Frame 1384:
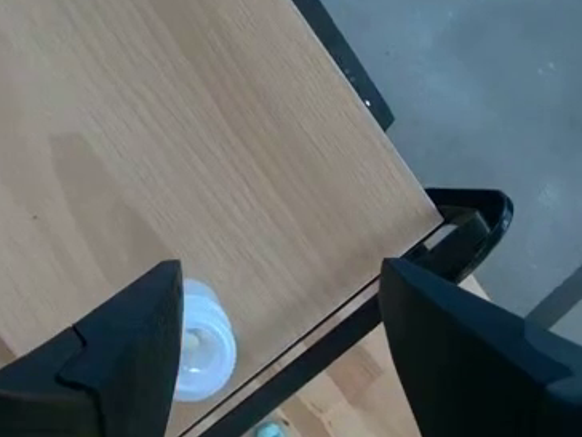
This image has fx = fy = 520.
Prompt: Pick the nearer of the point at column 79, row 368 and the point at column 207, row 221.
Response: The point at column 79, row 368, by the look of it.

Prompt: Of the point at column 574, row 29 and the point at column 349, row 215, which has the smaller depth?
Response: The point at column 349, row 215 is the nearer one.

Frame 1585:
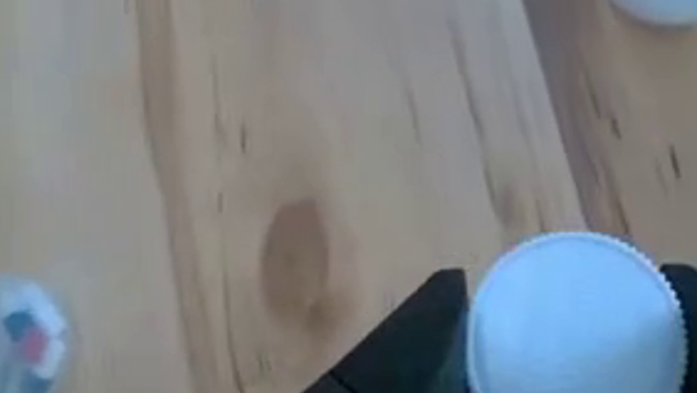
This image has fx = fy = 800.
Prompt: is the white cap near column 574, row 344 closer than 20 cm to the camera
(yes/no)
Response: yes

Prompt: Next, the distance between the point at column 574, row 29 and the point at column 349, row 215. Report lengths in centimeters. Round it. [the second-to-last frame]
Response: About 144 cm apart.

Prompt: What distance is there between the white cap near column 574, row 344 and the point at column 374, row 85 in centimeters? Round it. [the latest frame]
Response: Just about 11 cm.

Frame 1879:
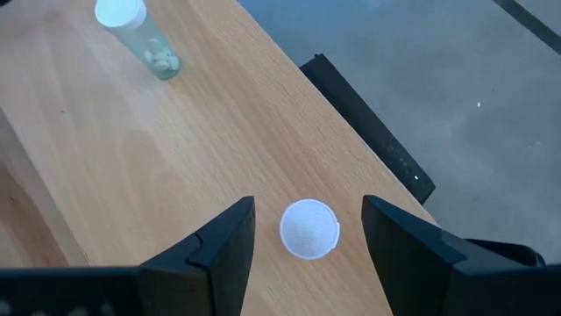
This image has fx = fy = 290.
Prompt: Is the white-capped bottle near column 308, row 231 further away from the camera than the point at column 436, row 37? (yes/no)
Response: no

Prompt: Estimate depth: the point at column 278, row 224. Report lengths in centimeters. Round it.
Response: The depth is 19 cm.

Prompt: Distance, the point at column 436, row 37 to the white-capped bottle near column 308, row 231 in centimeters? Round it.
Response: 146 cm

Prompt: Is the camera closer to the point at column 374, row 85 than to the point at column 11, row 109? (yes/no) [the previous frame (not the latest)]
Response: yes

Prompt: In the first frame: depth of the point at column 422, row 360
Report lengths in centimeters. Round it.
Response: Around 9 cm.

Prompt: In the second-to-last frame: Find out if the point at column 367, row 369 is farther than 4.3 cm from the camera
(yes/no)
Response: yes

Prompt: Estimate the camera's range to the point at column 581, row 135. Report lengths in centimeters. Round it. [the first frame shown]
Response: About 142 cm from the camera.

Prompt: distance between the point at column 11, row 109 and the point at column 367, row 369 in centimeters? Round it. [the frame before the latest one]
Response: Best guess: 18 cm.

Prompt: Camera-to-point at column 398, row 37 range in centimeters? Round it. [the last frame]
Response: The point at column 398, row 37 sits about 129 cm away.

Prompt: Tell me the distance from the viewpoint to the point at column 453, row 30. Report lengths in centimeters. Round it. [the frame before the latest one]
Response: Roughly 19 cm from the viewpoint.

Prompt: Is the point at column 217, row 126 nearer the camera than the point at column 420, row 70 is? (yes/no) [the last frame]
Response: yes

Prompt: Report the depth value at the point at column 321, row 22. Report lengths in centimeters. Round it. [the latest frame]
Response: I'd estimate 133 cm.

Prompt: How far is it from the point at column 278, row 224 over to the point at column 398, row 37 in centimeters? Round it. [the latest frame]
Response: Best guess: 135 cm.

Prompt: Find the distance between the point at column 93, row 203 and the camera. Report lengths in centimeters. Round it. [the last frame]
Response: The point at column 93, row 203 sits about 20 cm away.

